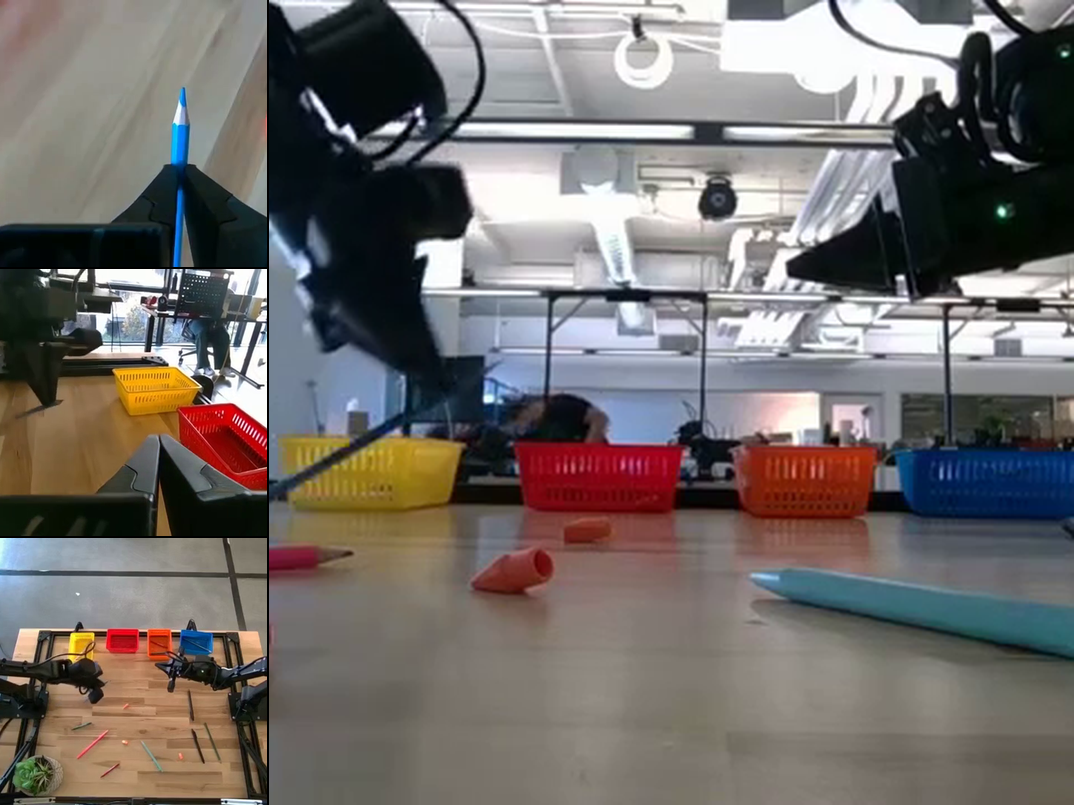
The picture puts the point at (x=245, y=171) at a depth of 19.1 cm.
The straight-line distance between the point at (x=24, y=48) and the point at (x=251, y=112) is 20.4 cm.
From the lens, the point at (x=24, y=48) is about 21.3 cm away.
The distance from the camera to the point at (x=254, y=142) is 19.8 cm.
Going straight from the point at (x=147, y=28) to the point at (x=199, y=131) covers 10.8 cm.
